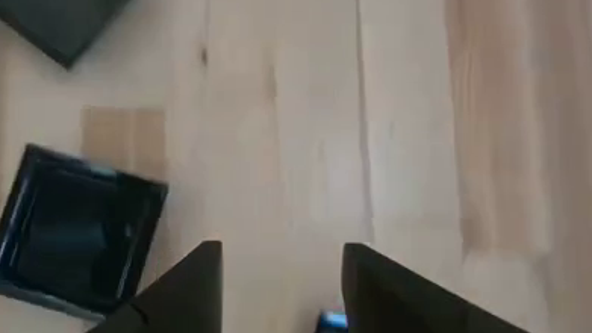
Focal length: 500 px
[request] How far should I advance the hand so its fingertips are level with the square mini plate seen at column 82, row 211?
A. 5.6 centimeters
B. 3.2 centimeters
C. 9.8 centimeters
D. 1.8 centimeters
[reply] C.
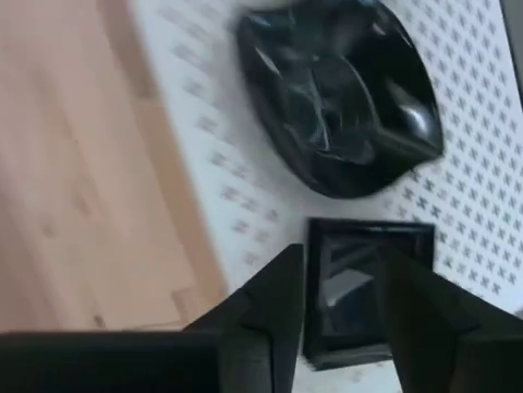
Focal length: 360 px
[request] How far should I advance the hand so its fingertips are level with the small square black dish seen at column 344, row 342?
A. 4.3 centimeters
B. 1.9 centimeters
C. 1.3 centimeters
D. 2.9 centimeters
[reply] D.
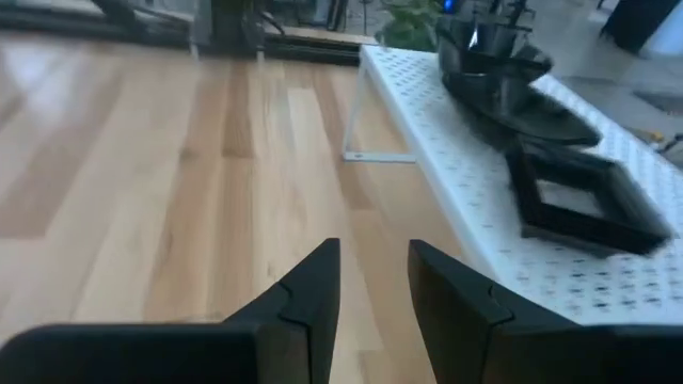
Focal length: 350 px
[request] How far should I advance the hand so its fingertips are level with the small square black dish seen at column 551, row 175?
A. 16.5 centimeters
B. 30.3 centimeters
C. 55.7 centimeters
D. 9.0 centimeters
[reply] D.
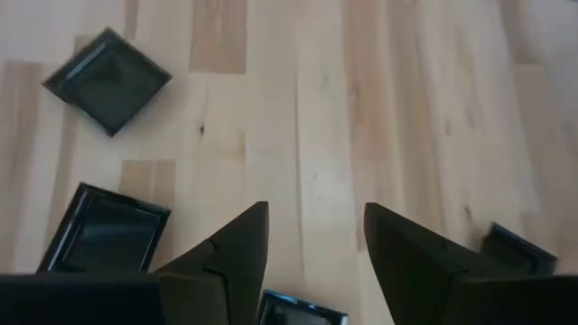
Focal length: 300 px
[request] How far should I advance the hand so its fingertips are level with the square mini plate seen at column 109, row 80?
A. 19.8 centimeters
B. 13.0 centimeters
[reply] B.
